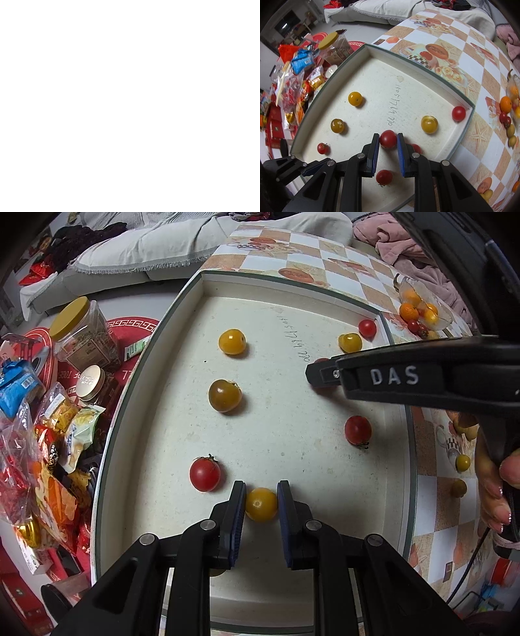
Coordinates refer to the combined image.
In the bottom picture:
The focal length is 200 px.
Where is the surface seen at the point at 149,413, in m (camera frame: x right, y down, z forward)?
(-0.088, -0.016, 0.138)

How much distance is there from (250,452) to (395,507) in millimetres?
123

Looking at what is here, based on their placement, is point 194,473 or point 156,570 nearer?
point 156,570

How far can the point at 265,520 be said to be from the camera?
0.112 metres

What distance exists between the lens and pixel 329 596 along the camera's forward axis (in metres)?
0.041

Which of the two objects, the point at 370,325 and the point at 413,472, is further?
the point at 370,325

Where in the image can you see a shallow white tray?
[152,394]

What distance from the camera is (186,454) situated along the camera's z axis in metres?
0.133

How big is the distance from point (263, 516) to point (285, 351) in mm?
137

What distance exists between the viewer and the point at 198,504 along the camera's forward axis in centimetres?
12.5

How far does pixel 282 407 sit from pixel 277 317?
0.105 meters

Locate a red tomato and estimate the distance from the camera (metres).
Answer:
(205, 473), 0.114 metres

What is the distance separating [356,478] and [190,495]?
0.124 m

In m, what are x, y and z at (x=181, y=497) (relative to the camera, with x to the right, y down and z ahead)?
(-0.055, 0.043, 0.124)

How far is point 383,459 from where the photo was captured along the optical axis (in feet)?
0.492

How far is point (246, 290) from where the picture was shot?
0.593 feet

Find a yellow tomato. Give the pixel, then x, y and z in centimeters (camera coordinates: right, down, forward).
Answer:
(261, 504), at (0.0, 4.0, 11.0)

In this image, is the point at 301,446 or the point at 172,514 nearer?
the point at 172,514

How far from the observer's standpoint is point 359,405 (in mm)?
161

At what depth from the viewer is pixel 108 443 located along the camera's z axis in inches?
3.81
